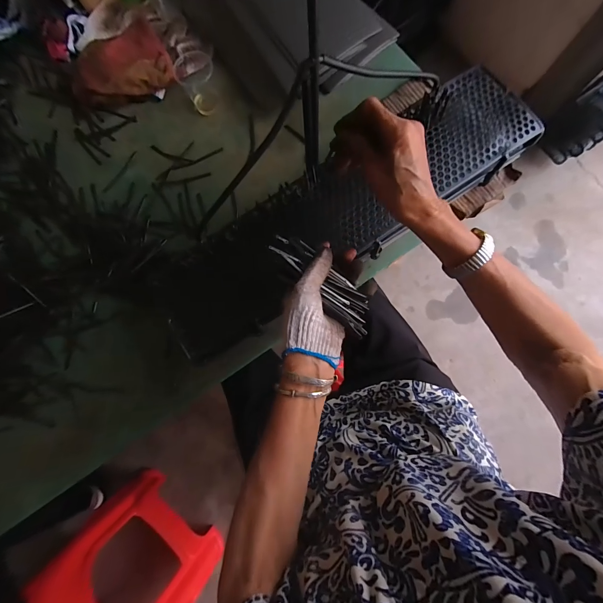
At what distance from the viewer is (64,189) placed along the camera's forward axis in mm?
534

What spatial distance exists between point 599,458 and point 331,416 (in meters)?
0.335

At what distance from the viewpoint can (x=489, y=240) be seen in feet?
1.004

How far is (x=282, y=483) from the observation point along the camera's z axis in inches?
11.16

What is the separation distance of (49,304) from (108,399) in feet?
0.614

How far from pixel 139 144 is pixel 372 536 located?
686 mm

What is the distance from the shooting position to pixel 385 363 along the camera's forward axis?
1.712ft

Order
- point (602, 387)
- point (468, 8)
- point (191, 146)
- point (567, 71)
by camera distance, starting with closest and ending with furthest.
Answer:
1. point (602, 387)
2. point (191, 146)
3. point (567, 71)
4. point (468, 8)

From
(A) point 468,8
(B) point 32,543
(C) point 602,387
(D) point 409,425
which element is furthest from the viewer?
(A) point 468,8

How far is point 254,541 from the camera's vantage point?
0.270 meters

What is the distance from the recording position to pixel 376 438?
38.0cm

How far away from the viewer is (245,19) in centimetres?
49.3

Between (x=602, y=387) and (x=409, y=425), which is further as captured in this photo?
(x=409, y=425)

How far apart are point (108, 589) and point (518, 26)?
2304 millimetres

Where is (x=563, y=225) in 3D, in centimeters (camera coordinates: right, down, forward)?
(105.0, -30.3, 116.1)

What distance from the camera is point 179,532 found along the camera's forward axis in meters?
0.920

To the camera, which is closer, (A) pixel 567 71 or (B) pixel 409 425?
(B) pixel 409 425

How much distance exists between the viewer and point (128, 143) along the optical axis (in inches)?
21.50

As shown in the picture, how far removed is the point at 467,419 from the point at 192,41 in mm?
824

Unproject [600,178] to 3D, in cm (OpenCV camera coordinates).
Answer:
(118.0, -48.5, 114.5)

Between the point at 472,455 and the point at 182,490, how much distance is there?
40.30 inches

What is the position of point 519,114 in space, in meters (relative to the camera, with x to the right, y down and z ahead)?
(0.319, -0.273, 0.424)

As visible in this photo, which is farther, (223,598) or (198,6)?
(198,6)
